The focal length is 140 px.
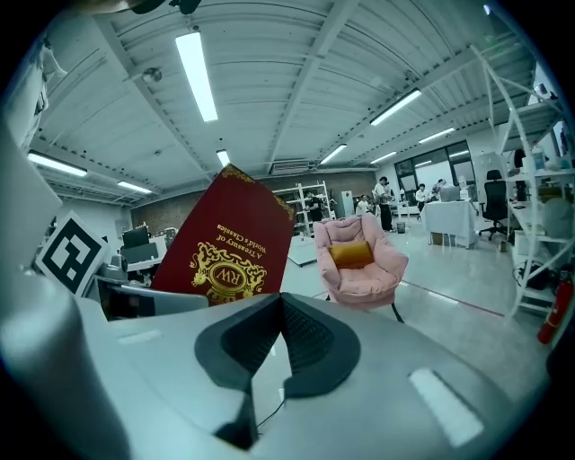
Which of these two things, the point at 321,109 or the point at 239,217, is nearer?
the point at 239,217

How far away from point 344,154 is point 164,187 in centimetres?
665.2

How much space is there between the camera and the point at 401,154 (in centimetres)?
440.9

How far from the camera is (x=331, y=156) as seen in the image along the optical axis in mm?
3727

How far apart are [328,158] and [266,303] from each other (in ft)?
15.12

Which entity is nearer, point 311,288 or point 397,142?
point 311,288

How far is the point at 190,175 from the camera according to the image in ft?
11.95

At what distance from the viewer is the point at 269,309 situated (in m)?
0.09

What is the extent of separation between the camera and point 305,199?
4.52 m

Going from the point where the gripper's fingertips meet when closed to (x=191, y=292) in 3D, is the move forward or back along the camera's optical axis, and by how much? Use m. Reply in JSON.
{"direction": "forward", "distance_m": 0.035}

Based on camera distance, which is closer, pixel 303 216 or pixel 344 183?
pixel 303 216

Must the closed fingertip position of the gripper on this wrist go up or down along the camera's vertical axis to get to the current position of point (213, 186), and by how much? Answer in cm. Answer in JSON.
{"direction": "up", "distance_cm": 11.6}

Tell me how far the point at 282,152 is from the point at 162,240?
12.179 ft

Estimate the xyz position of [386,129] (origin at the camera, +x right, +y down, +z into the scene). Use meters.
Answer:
(2.872, -2.778, 2.802)

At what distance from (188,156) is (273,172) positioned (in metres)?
2.75

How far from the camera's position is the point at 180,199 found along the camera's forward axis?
13.996ft

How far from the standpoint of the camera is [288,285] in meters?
1.95

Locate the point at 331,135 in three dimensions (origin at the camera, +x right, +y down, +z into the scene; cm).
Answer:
(124.6, -247.2, 310.1)

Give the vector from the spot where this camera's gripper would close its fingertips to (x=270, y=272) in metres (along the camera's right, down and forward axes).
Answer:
(-0.017, 0.021, 0.111)

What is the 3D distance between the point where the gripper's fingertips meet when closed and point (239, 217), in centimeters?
13.7

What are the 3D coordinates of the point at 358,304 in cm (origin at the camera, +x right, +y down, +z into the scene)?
(50.3, 51.9, 78.9)

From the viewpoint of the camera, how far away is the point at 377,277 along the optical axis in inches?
33.30

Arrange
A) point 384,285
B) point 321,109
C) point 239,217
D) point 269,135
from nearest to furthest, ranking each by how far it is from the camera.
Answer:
point 239,217 < point 384,285 < point 321,109 < point 269,135

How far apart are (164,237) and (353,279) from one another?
262.7 cm

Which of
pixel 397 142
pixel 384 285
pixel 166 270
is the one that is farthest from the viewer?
pixel 397 142

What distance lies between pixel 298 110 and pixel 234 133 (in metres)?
1.37

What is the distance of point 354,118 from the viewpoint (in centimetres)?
236.6
